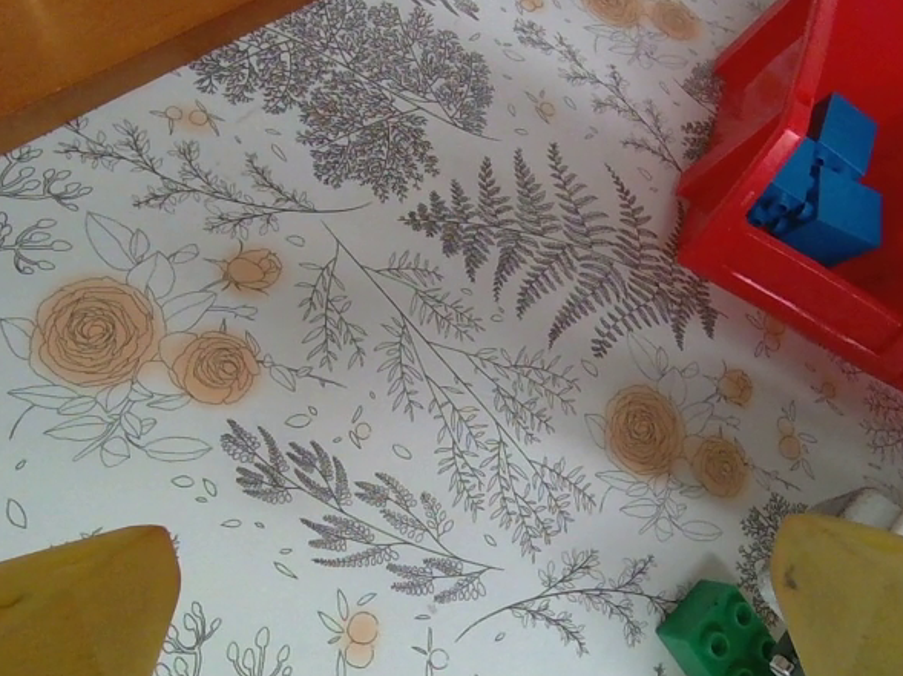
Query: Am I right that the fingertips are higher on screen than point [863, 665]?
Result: yes
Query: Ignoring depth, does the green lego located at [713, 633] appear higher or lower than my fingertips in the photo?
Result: lower
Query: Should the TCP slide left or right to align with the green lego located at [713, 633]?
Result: right
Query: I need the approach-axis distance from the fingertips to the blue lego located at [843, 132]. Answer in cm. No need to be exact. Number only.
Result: 25
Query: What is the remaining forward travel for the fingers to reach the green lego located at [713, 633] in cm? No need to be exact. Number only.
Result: 8
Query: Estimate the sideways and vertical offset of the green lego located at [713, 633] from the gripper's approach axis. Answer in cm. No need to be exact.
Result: right: 9, down: 13
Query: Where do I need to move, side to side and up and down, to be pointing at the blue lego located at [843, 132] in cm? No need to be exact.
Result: right: 19, up: 3
